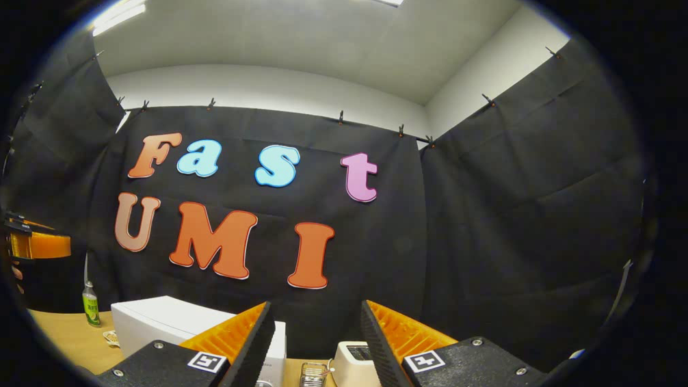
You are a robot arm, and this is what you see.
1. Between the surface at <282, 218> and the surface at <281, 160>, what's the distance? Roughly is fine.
29 cm
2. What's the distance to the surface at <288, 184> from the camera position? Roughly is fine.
87 cm
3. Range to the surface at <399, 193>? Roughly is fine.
100 cm
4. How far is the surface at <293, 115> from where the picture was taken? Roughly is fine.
105 cm
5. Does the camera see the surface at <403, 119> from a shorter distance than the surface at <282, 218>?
no
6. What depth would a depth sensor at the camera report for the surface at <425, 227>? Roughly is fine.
96 cm
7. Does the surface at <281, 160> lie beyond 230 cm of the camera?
no
